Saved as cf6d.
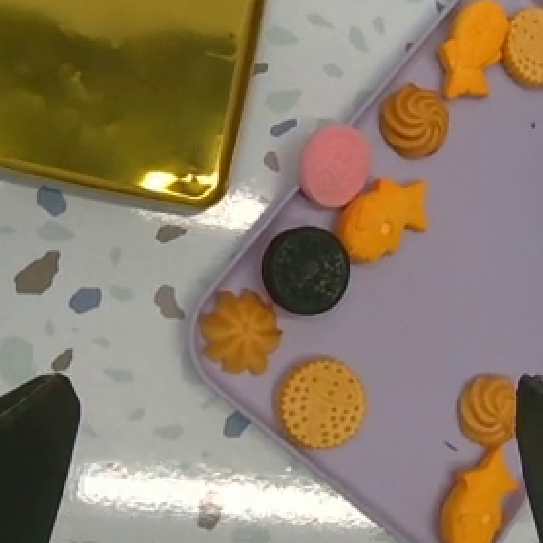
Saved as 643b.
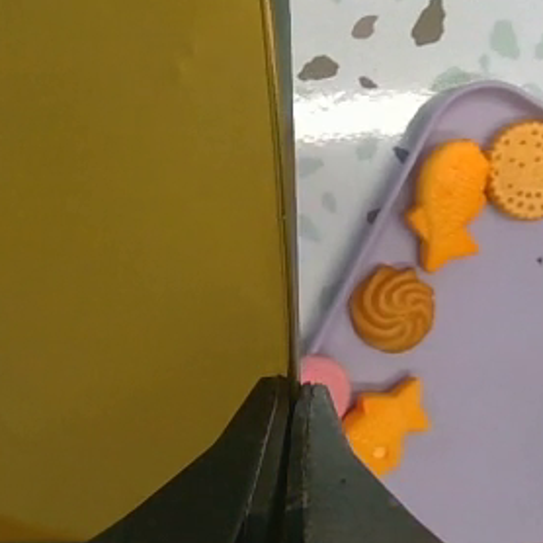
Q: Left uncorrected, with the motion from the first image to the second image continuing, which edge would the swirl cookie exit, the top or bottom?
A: bottom
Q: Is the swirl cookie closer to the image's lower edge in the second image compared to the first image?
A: yes
